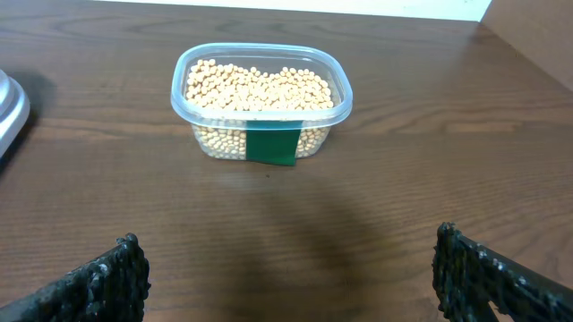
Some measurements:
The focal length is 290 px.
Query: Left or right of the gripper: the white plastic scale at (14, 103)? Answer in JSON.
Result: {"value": "left"}
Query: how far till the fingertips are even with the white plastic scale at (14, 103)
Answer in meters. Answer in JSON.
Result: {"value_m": 0.199}
